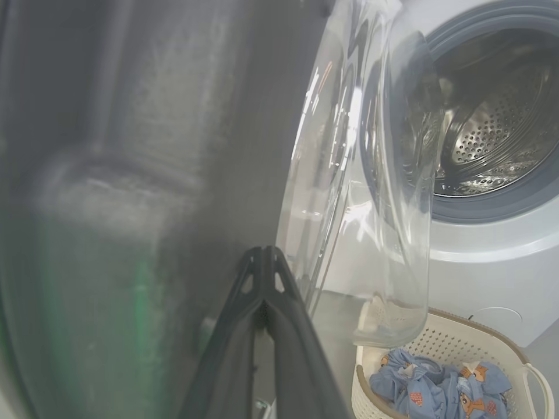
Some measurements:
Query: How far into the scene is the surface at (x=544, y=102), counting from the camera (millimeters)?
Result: Around 395 mm.
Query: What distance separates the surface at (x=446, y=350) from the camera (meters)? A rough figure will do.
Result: 0.57 m, roughly.
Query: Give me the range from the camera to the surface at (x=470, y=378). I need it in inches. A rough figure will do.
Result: Roughly 19 in.
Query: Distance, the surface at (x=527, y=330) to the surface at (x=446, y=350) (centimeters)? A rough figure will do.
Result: Looks like 18 cm.
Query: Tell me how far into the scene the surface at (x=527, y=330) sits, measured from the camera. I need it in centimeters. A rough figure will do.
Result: 59 cm from the camera.
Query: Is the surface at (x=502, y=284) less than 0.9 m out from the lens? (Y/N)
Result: Y
